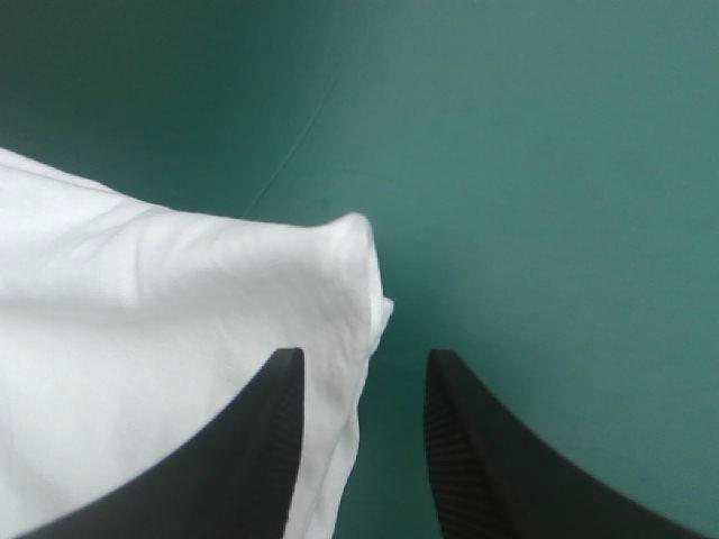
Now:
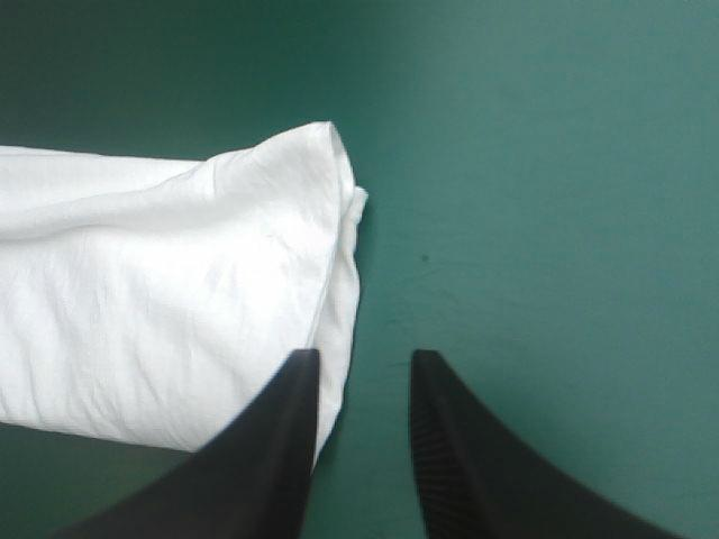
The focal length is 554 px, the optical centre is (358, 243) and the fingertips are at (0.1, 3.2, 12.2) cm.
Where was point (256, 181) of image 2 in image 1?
[218, 295]
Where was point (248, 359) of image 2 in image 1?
out of view
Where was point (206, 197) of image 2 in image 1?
[121, 299]
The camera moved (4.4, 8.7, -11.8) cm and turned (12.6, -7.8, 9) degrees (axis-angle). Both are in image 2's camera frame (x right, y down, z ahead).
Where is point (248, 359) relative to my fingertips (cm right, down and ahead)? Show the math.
Match in image 1: out of view, so can't triangulate
Depth ≈ 27.7 cm
Right of the camera = (x - centre x) * depth / focal length = (248 - 358) * 27.7 / 554 = -5.5 cm
Down from the camera = (y - centre y) * depth / focal length = (359 - 243) * 27.7 / 554 = 5.8 cm
Offset = (right, down, depth) - fingertips = (-5.5, 5.8, 27.7) - (0.1, 3.2, 12.2) = (-5.6, 2.6, 15.5) cm
Would the fingertips close on that exact spot? no
